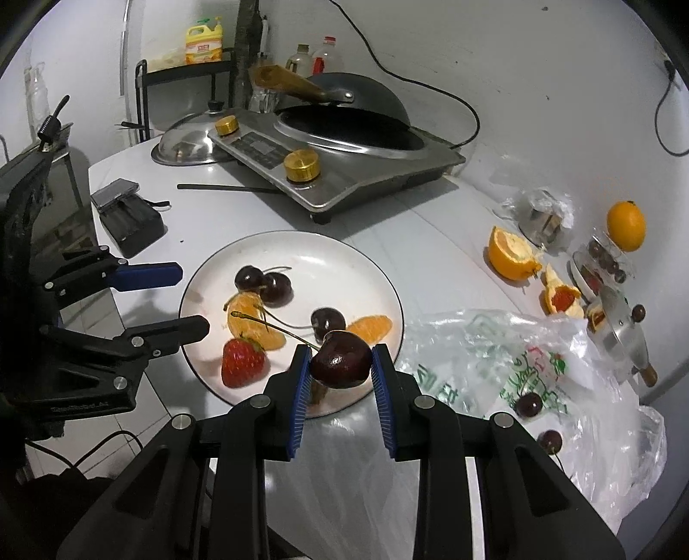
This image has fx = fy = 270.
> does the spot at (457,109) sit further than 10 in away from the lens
Yes
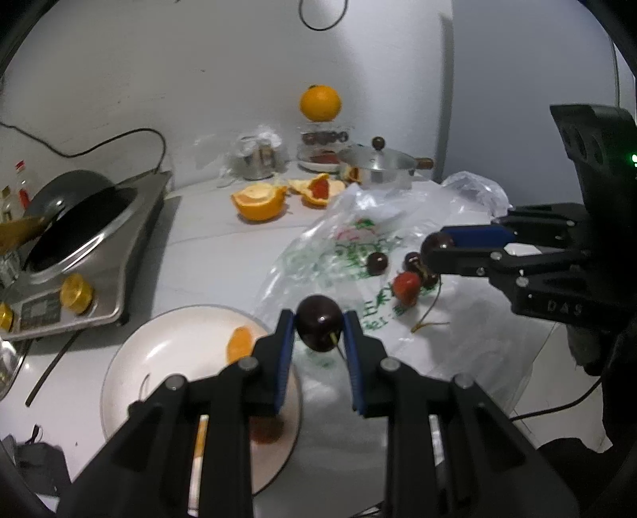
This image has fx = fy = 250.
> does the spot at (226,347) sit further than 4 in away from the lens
Yes
